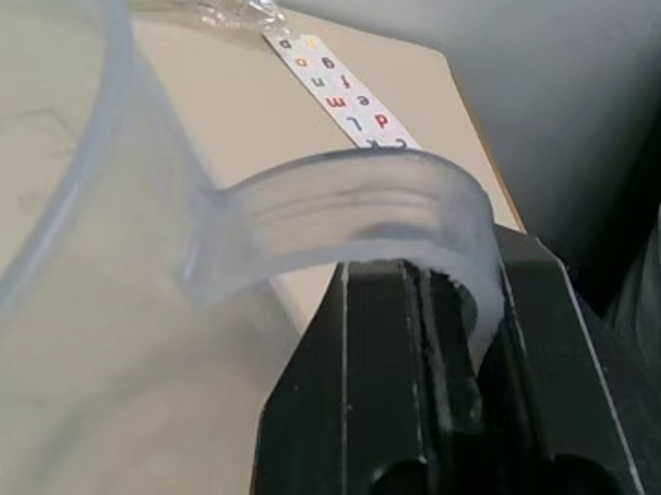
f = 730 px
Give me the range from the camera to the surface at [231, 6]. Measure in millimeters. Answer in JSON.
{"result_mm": 570}
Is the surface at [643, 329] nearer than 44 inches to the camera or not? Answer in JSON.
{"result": true}
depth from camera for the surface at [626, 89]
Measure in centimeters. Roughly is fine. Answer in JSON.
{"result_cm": 73}
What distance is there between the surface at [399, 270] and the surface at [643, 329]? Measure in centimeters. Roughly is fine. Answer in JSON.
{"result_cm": 62}
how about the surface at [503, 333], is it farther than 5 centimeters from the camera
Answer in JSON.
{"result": true}
